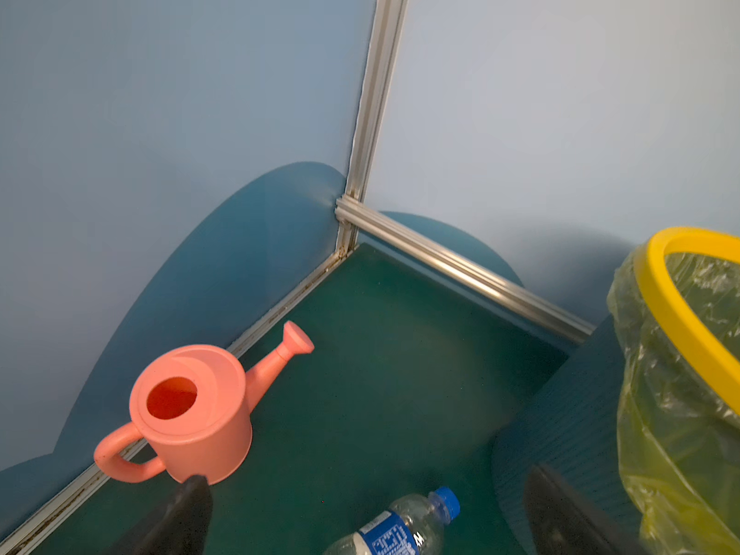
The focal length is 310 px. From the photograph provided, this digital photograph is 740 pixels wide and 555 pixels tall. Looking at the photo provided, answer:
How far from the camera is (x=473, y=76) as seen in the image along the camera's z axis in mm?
456

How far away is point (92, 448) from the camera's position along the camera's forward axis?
32.5cm

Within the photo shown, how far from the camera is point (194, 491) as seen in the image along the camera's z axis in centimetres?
7.9

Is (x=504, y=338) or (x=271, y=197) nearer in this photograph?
(x=271, y=197)

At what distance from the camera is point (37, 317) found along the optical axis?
0.24 metres

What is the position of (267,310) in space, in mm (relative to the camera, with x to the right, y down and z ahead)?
(-177, 56, 530)

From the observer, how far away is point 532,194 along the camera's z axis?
1.603 feet

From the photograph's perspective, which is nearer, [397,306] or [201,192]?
[201,192]

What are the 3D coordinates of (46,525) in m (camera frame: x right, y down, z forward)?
(-0.312, 0.222, 0.274)

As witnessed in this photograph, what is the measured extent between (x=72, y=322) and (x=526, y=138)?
557mm

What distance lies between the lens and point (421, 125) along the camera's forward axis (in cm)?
51.7

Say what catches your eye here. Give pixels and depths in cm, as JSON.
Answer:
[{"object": "pink watering can", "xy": [194, 413], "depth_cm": 25.5}, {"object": "blue-capped bottle", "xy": [400, 528], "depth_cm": 28.5}]

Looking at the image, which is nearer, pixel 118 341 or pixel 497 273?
pixel 118 341

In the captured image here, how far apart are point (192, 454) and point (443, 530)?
285 millimetres

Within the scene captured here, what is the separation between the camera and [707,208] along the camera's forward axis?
0.41 metres

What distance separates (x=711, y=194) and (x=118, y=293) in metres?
0.67

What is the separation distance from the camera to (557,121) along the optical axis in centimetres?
43.6

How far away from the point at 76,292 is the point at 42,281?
0.03 meters
